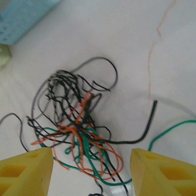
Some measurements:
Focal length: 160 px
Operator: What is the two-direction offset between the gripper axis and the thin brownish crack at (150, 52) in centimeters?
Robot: right by 6.6 and up by 3.8
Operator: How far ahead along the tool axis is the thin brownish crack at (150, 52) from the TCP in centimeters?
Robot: 11.5
